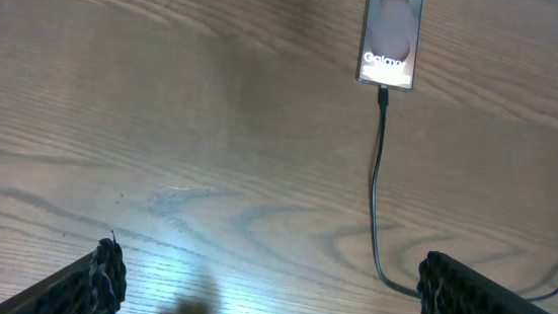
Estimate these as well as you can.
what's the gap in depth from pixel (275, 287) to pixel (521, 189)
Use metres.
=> Pixel (521, 189) sits deeper in the scene than pixel (275, 287), by 0.065 m.
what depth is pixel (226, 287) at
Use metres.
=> The distance from the camera to pixel (226, 287) is 0.390 m.
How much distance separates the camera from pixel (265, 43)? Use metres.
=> In camera coordinates, pixel (265, 43) has a depth of 0.414 m.
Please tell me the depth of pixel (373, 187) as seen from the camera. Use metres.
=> Pixel (373, 187) is at a depth of 0.426 m.
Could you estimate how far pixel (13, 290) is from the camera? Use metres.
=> In this image, the depth of pixel (13, 290) is roughly 0.353 m.
